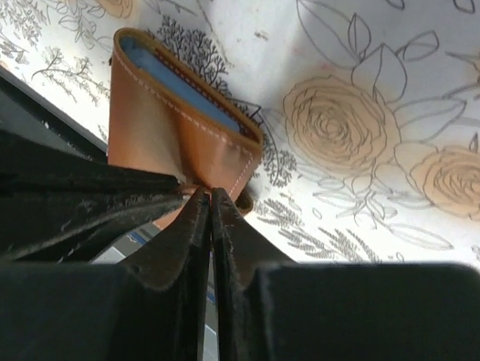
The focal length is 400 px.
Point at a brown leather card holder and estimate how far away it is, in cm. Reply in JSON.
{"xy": [183, 134], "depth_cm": 15.6}
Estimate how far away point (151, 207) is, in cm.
15.6
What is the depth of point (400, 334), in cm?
3.0
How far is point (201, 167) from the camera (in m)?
0.16
